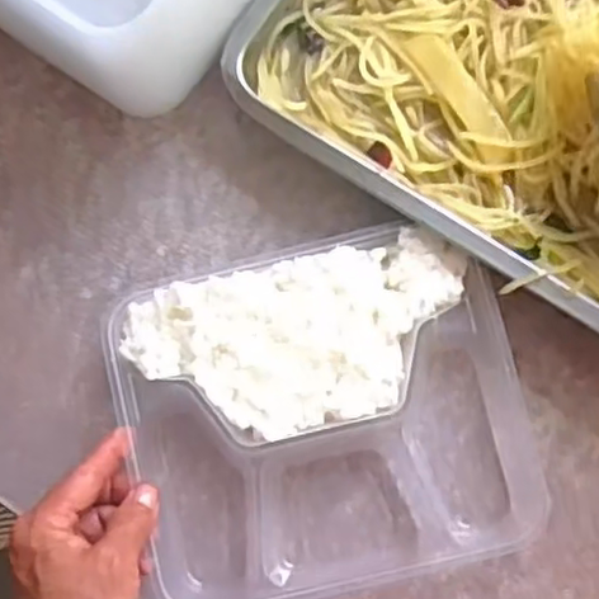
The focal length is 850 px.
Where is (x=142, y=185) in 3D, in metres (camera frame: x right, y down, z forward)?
(-0.093, -0.067, 0.511)

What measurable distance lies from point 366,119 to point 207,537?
0.255 metres

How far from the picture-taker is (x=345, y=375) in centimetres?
45.2

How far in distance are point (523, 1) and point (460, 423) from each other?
24.5 cm

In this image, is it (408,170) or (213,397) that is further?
(408,170)

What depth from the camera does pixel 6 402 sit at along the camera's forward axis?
1.598 feet

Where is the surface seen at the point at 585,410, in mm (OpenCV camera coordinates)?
(159, 62, 476)

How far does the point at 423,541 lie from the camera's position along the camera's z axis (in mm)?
460

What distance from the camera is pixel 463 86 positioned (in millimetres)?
498

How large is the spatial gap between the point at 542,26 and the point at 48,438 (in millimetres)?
369

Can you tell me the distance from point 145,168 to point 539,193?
0.753 ft

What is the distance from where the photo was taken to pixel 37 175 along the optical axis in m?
0.512

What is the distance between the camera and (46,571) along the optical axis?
39.0cm

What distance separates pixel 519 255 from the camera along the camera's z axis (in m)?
0.453

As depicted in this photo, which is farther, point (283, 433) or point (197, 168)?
point (197, 168)

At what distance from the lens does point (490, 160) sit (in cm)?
49.0

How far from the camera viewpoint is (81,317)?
0.495 meters

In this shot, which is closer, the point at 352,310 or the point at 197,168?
the point at 352,310

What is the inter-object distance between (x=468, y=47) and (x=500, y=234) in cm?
11.1

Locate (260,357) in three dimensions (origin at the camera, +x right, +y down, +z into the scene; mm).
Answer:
(-21, 31, 456)

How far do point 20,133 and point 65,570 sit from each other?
265mm
